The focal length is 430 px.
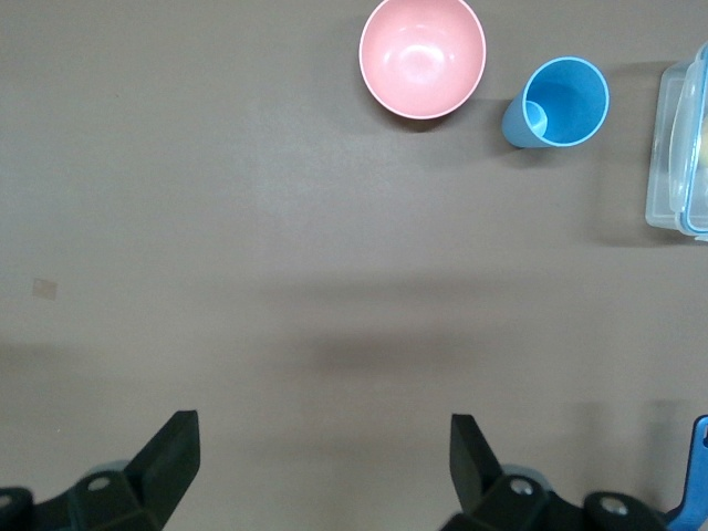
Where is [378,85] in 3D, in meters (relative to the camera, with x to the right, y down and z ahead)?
(0.025, -0.206, 0.483)

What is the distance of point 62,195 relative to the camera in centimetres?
52.8

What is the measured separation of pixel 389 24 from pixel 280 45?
0.430 ft

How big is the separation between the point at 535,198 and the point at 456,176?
0.10m

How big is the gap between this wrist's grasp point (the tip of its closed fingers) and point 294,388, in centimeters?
41.1

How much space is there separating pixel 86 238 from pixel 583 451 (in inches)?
27.58

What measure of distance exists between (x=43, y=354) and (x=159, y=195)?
10.42 inches

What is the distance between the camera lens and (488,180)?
20.42 inches

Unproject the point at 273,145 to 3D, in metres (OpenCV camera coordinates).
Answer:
(-0.100, -0.147, 0.517)

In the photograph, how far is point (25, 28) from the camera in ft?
1.65

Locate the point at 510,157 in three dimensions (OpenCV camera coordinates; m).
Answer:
(0.185, -0.132, 0.515)

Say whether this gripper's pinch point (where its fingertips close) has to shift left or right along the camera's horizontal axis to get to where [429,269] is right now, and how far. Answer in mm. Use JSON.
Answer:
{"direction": "right", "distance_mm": 101}

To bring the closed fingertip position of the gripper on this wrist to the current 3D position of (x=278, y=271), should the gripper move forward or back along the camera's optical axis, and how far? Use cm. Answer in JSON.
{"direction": "forward", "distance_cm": 37.3}

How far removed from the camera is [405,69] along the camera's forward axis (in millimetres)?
495

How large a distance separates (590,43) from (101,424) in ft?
2.55

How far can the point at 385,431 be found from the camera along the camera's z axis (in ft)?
1.85

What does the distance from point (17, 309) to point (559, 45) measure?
74.7 centimetres

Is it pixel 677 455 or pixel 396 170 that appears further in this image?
pixel 677 455

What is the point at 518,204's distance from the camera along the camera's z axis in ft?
1.71

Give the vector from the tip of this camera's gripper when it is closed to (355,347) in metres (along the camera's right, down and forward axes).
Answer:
(0.009, 0.043, 0.384)

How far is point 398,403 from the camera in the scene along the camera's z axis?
1.828ft

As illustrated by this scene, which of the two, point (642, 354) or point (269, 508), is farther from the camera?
point (269, 508)

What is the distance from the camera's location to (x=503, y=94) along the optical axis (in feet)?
1.66

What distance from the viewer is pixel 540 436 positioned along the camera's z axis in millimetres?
561
